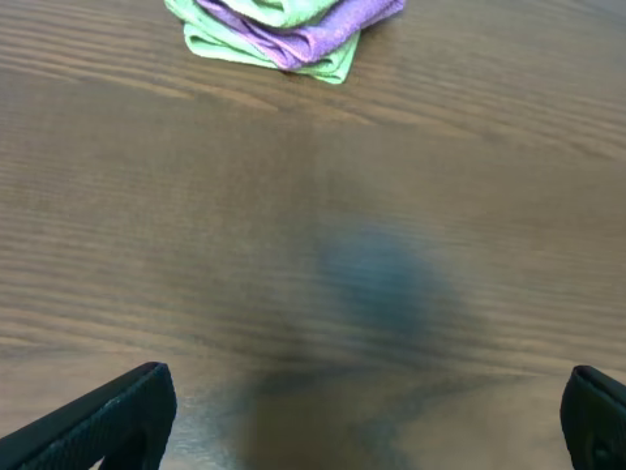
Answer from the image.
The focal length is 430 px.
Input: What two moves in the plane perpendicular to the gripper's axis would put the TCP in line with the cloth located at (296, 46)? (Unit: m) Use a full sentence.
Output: To center the cloth located at (296, 46) on the tool axis, the gripper moves 0.047 meters to the left and 0.061 meters up.
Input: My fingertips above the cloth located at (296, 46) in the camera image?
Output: No.
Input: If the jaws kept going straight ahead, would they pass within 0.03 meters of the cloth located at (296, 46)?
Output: no
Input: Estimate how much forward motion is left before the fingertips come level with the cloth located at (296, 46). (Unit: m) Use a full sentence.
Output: Measured along the approach axis, the fingertips are short of the cloth located at (296, 46) by 0.250 meters.
